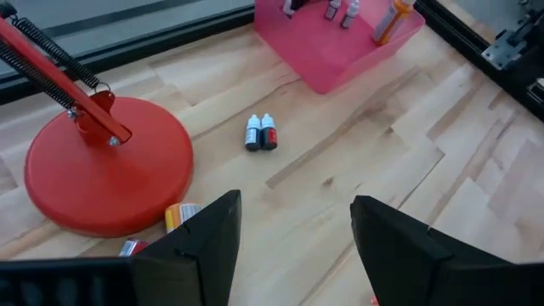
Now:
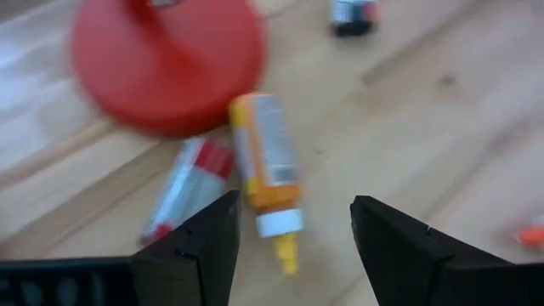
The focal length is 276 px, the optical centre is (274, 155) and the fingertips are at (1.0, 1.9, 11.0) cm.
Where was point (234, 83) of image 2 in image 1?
[170, 192]
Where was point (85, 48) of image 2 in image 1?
[40, 169]
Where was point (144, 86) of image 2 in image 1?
[91, 199]
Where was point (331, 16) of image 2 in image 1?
[244, 139]
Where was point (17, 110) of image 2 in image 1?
out of view
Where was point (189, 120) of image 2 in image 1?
[128, 224]
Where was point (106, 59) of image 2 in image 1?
[59, 177]
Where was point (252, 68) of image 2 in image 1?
[184, 180]
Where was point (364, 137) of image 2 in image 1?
[268, 228]
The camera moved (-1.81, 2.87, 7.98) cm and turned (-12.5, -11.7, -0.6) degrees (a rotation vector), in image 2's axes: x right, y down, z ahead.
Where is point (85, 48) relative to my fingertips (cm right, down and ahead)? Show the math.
Same point in image 1: (40, 169)
Lens distortion: small
With the camera's turn undone = (40, 169) rotated by (12.5, 11.7, 0.6) degrees = (122, 108)
Shift in y = 108 - 48 = 60 px
Pixels from centre = 108 - 155 = -47 px
Depth = (focal length × move down - pixels from centre × move ahead) / shift = (276 × 2.87 - (-47) × 7.98) / 60 = (792.12 - (-375.06)) / 60 = 1167.18 / 60 = 19.5 cm
Right of the camera ≈ -13.5 cm
Down from the camera ≈ -7.6 cm
Offset = (right, down, depth) - fingertips = (-13.5, -7.6, 19.5) - (1.0, 1.9, 11.0) = (-14.5, -9.5, 8.5) cm
If I closed now, would that point be between the fingertips? no
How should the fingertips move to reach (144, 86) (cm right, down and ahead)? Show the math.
Same point in image 1: (91, 199)
Lens distortion: small
With the camera's turn undone = (91, 199) rotated by (12.5, 11.7, 0.6) degrees = (165, 135)
Shift in y = 135 - 86 = 49 px
Pixels from centre = 135 - 155 = -20 px
Depth = (focal length × move down - pixels from centre × move ahead) / shift = (276 × 2.87 - (-20) × 7.98) / 49 = (792.12 - (-159.6)) / 49 = 951.72 / 49 = 19.4 cm
Right of the camera = (x - centre x) × depth / focal length = (144 - 274) × 19.4 / 276 = -9.1 cm
Down from the camera = (y - centre y) × depth / focal length = (86 - 155) × 19.4 / 276 = -4.8 cm
Offset = (right, down, depth) - fingertips = (-9.1, -4.8, 19.4) - (1.0, 1.9, 11.0) = (-10.1, -6.7, 8.4) cm
If I closed now, would that point be between the fingertips? no
